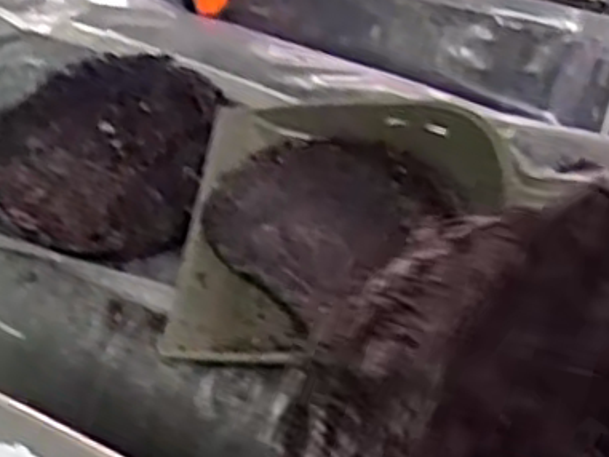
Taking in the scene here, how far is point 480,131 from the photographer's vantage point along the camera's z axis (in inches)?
27.24

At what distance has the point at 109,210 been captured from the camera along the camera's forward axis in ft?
2.364

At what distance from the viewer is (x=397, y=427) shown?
260mm

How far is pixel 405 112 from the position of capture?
71.2 cm

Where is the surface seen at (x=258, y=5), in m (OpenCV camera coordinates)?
(-0.046, -0.222, 0.958)

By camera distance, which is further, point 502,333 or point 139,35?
point 139,35

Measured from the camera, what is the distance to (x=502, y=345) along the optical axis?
0.895 ft

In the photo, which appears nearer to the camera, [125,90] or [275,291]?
[275,291]

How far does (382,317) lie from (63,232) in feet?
1.450

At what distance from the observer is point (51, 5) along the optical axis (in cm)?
89.6

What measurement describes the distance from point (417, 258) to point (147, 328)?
0.381 metres

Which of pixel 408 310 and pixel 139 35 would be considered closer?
pixel 408 310

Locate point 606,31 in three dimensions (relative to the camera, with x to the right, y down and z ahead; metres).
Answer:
(0.269, -0.176, 0.845)

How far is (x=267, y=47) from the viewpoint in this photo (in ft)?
2.759

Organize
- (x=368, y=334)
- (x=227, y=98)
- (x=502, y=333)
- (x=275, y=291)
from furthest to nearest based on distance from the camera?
(x=227, y=98) → (x=275, y=291) → (x=368, y=334) → (x=502, y=333)

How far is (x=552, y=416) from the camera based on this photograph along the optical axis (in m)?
0.280

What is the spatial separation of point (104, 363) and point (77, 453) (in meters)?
0.172

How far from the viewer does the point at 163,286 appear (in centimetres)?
67.7

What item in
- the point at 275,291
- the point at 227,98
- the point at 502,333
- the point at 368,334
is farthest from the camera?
the point at 227,98

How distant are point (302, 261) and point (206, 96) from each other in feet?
0.634

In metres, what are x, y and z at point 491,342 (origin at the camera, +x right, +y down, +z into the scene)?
(0.053, 0.033, 0.271)

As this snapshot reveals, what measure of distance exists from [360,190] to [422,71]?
21.5 cm

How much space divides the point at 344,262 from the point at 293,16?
378 millimetres
